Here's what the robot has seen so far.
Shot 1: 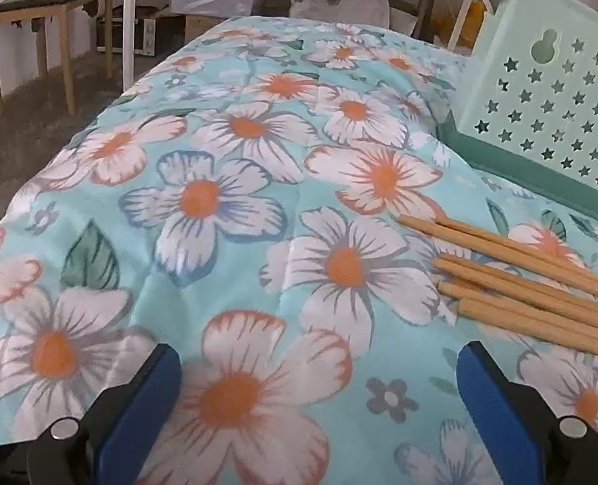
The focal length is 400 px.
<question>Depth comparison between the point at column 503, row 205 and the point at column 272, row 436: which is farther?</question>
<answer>The point at column 503, row 205.</answer>
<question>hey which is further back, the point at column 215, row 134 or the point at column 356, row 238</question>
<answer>The point at column 215, row 134.</answer>
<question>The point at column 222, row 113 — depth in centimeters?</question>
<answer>About 20.6 cm.</answer>
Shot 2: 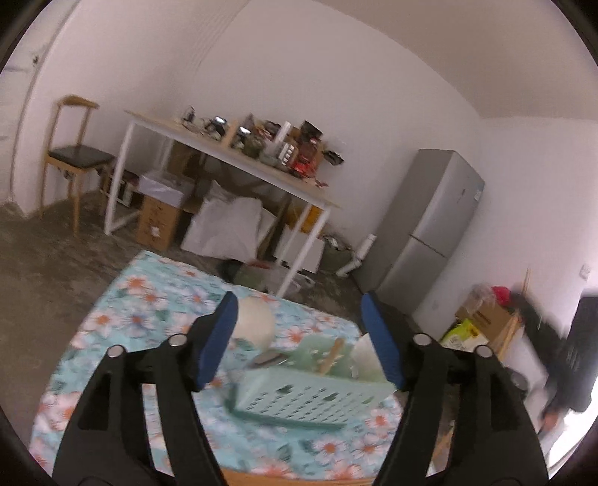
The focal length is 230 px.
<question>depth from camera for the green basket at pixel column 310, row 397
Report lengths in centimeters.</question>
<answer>About 22.2 cm.</answer>
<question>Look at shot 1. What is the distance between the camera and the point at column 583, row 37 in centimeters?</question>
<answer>About 17.7 cm.</answer>
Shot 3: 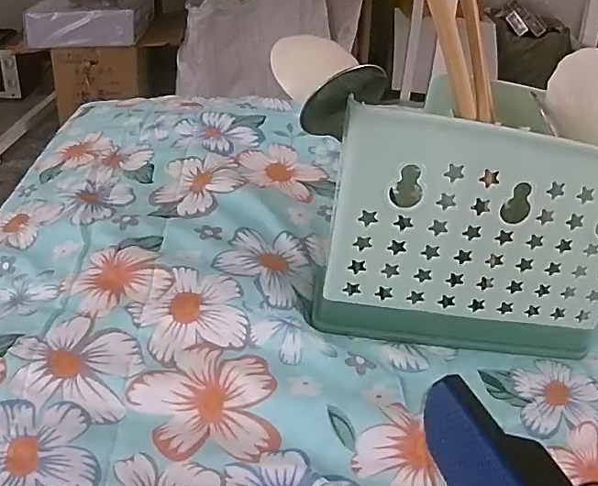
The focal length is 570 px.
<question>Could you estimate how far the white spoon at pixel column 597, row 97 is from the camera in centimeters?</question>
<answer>About 27.7 cm.</answer>
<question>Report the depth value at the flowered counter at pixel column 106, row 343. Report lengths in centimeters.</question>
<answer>About 27.7 cm.</answer>
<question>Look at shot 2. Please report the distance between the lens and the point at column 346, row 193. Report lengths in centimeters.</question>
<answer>About 227.4 cm.</answer>
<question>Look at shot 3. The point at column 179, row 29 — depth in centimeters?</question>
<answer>About 141.0 cm.</answer>
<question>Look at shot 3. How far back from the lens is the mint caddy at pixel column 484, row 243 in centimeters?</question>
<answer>About 28.9 cm.</answer>
